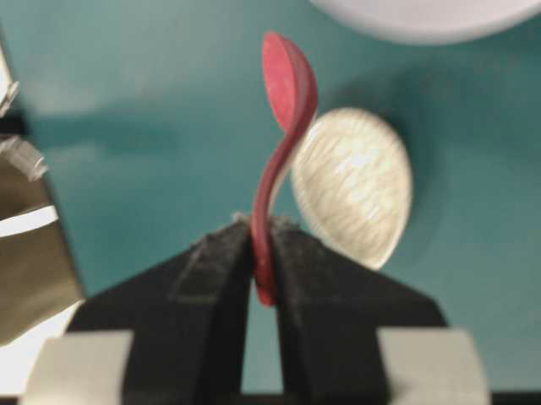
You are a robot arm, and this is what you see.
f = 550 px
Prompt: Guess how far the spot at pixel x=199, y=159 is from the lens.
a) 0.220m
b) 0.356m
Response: b

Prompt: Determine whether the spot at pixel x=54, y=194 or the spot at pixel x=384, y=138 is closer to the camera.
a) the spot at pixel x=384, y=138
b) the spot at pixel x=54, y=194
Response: a

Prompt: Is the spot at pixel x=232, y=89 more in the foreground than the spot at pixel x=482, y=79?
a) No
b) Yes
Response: a

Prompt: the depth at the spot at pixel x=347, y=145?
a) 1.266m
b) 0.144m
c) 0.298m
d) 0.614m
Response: c

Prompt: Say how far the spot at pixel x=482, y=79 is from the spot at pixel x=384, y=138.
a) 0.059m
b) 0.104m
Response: a

